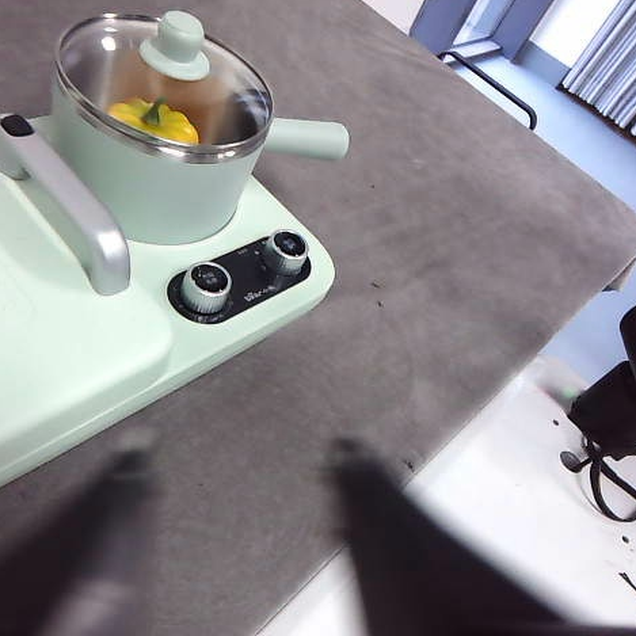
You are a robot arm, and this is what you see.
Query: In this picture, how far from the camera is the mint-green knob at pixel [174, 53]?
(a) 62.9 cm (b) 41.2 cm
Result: b
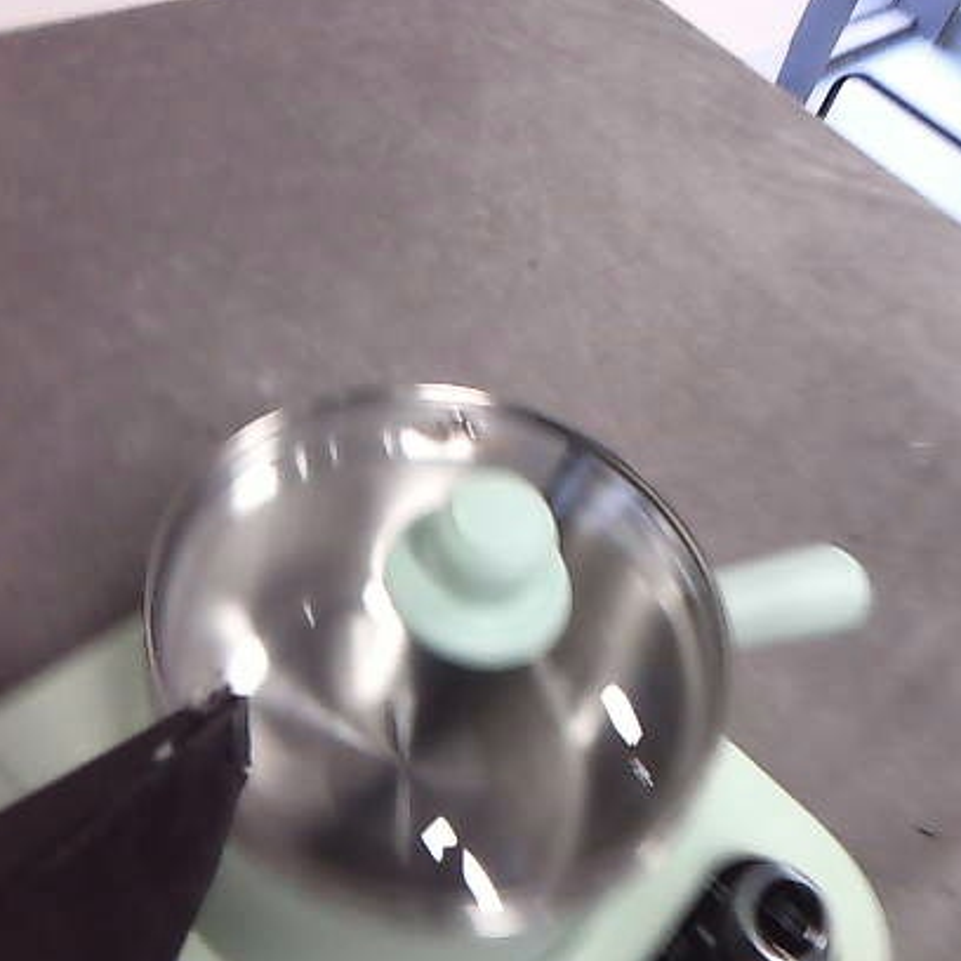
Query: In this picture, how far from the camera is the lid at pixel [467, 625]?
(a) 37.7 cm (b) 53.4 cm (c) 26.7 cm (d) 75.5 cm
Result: c
